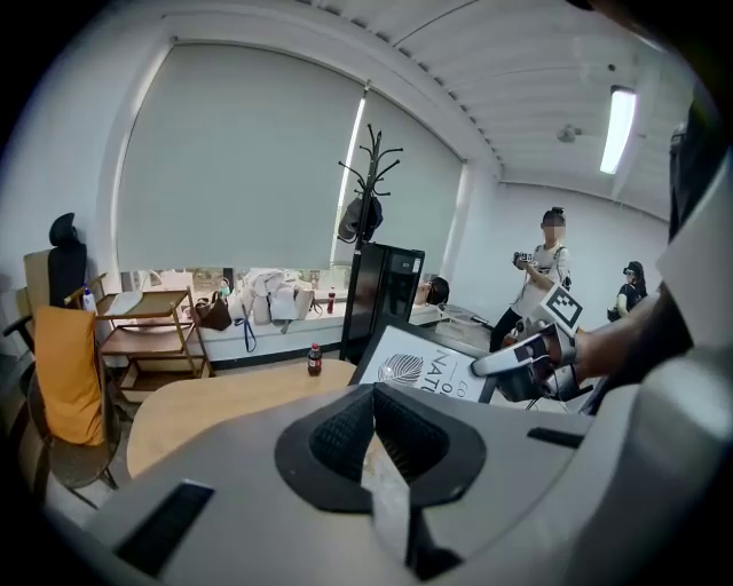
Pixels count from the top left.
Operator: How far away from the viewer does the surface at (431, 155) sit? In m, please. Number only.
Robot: 1.640
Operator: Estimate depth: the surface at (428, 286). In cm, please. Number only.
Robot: 225.4
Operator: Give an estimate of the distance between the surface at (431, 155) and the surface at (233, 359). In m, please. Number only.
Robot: 2.829
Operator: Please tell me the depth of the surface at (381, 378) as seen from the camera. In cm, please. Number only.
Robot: 25.0
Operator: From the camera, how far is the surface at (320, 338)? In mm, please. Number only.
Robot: 1474
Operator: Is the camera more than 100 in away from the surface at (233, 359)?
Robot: no
